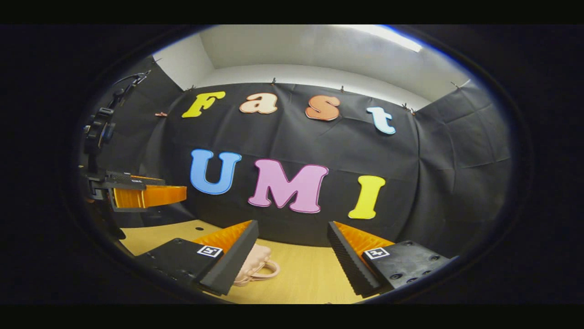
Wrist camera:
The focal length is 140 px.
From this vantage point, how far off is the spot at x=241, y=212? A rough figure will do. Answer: 0.69 m
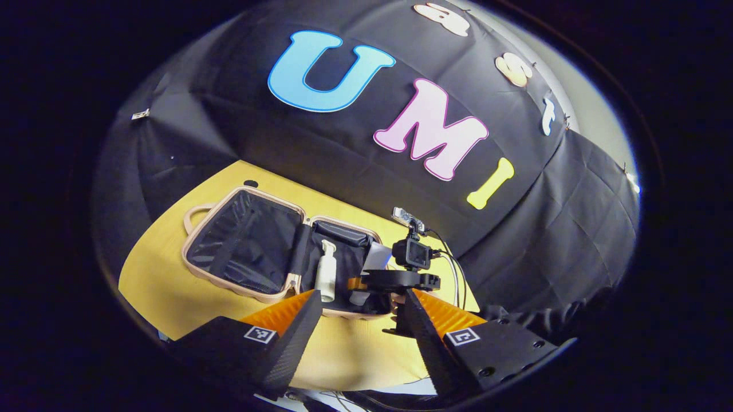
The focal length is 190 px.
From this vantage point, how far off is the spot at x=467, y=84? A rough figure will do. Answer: 0.42 m
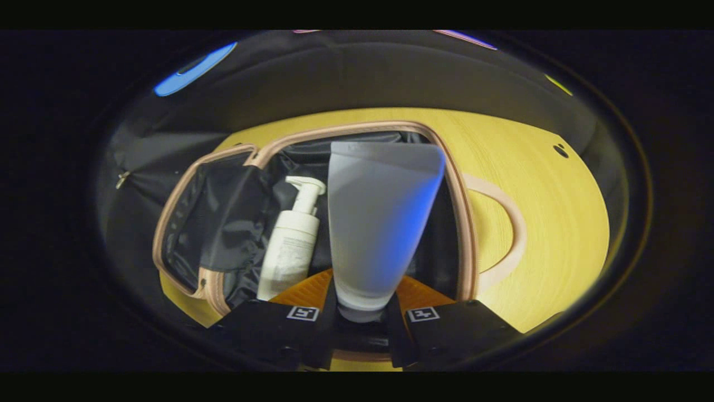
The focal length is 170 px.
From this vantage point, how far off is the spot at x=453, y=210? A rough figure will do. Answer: 0.13 m
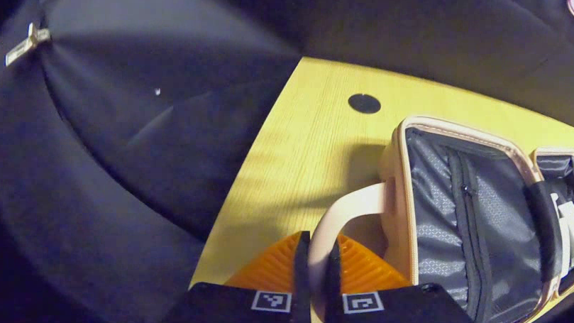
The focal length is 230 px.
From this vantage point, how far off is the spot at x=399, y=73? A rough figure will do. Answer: 0.39 m
